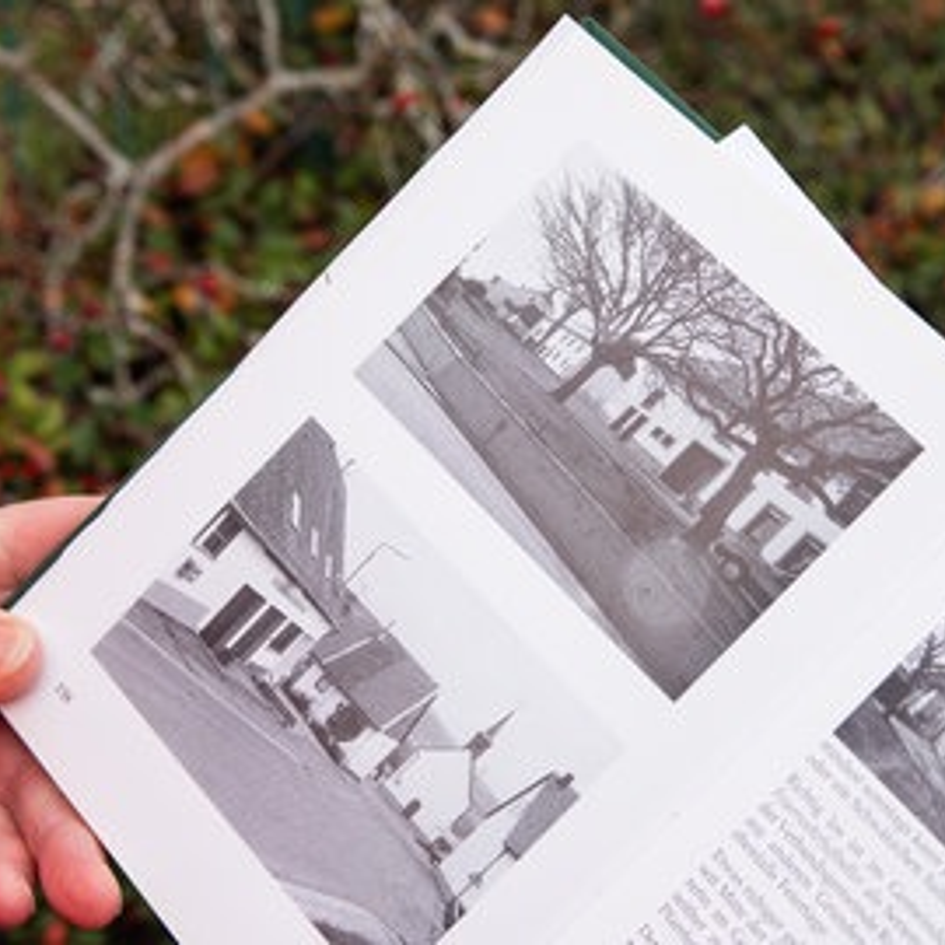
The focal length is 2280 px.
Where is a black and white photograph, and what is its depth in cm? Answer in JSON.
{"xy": [638, 421], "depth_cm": 56.1}
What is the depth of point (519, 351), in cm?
56.8
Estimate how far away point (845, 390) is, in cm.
54.5
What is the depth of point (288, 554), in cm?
57.8
